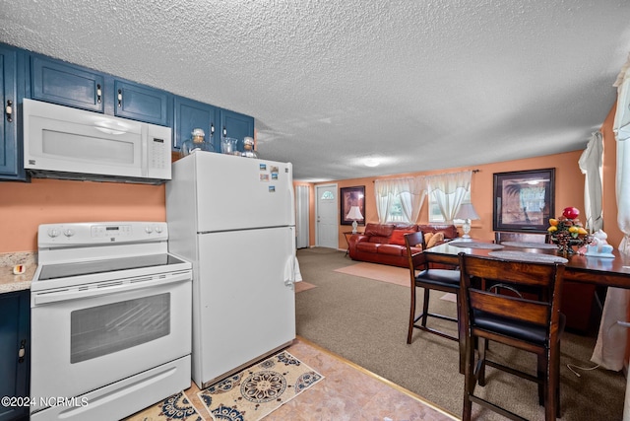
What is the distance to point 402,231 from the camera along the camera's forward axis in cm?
605

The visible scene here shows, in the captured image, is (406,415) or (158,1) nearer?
(158,1)

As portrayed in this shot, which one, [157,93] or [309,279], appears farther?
[309,279]

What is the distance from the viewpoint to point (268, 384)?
5.81 ft

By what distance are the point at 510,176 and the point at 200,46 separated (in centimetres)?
552

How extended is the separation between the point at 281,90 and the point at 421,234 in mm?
1979

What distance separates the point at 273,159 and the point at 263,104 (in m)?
2.44

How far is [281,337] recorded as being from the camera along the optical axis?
2.15 metres

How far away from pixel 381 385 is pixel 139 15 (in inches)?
103

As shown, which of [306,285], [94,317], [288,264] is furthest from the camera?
[306,285]

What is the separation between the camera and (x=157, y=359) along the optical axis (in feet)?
5.24

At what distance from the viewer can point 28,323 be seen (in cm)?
146

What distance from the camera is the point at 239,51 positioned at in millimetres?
1534

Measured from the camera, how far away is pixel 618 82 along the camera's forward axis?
5.33 ft

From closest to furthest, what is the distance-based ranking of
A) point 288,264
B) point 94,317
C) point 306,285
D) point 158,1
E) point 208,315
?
point 158,1
point 94,317
point 208,315
point 288,264
point 306,285

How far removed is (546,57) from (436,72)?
64 centimetres

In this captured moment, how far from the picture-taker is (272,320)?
6.81 ft

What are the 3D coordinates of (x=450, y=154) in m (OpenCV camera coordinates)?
(2.31, -0.96, 4.26)

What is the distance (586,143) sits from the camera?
12.0ft

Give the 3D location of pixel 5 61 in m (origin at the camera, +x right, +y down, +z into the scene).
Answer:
(-1.83, -0.88, 1.47)

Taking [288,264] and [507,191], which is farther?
[507,191]

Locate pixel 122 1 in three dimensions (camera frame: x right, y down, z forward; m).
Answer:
(-0.89, -0.96, 1.15)

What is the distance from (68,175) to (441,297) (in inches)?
167
